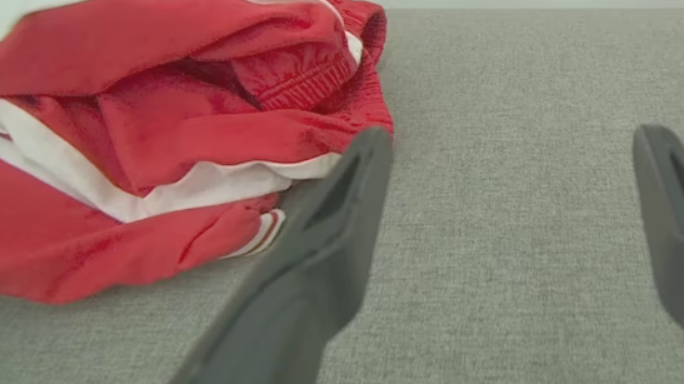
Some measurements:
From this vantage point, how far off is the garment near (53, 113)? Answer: ~27.2 centimeters
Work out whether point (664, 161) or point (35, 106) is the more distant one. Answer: point (35, 106)
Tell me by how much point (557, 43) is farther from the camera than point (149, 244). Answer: ~10.6 centimeters
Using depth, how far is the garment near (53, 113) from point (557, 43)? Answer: ~26.7 centimeters
